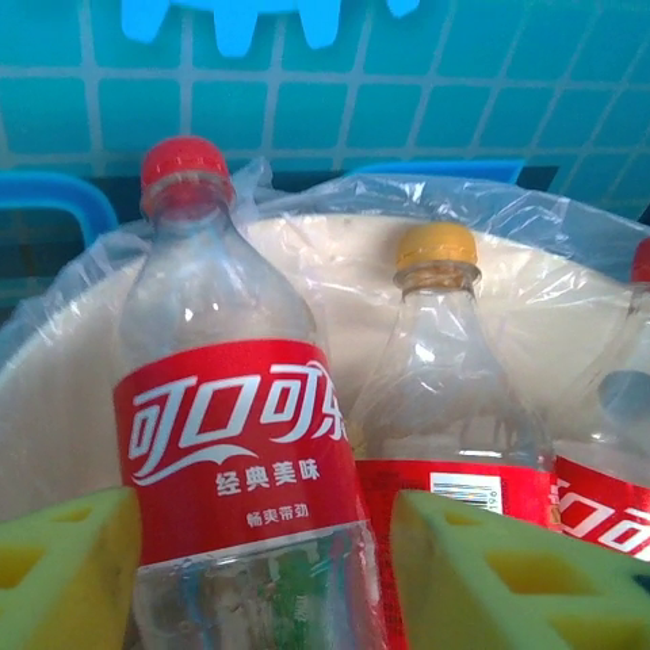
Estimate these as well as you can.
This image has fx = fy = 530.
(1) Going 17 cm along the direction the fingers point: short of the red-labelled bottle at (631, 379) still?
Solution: no
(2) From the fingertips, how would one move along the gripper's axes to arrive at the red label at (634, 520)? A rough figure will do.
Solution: right by 11 cm, down by 5 cm, forward by 5 cm
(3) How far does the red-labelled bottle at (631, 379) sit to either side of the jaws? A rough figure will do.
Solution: right by 14 cm
